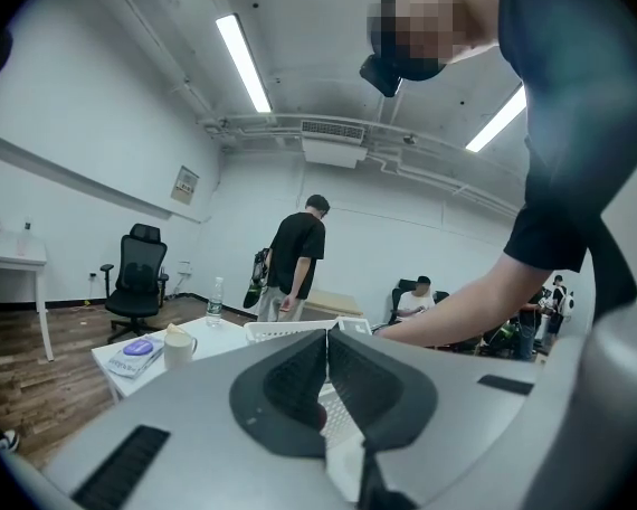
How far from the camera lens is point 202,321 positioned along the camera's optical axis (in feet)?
2.260

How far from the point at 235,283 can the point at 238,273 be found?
0.627 ft

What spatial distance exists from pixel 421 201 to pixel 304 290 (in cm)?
266.5

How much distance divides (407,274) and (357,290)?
87.9 cm

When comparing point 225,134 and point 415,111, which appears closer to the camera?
point 415,111

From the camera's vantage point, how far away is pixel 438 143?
2111 millimetres

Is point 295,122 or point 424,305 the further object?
point 295,122

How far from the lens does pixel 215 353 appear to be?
490mm

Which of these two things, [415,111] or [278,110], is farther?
[278,110]

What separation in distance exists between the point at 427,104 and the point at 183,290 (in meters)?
5.044

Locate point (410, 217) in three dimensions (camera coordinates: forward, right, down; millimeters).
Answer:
(2648, 1585, -638)

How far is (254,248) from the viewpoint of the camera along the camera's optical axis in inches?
110.48

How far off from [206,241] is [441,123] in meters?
4.538

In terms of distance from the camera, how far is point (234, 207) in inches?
113.56

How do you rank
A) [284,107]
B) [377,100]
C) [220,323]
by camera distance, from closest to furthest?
1. [220,323]
2. [377,100]
3. [284,107]

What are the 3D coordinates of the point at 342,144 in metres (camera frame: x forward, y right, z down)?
(2.132, 0.340, -1.573)

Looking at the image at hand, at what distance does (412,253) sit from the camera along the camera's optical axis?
260.3 cm

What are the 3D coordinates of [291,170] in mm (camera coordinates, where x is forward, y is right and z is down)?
(2872, -506, -1546)

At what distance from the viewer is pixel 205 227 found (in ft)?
9.454

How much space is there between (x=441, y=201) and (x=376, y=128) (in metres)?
1.761

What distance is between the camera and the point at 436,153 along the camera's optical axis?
84.82 inches

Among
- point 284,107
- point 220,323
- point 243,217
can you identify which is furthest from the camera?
point 243,217

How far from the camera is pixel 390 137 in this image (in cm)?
222.5
